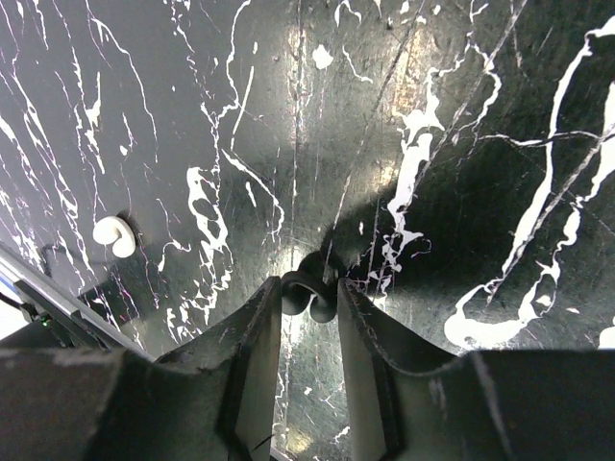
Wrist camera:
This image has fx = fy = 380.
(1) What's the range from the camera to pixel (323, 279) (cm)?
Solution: 15.6 cm
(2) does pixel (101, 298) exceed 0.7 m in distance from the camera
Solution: no
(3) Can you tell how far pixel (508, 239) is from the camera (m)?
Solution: 0.106 m
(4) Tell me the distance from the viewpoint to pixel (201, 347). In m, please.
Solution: 0.079 m
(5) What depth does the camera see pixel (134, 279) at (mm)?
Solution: 271 mm
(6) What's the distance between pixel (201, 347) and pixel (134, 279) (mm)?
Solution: 219 mm
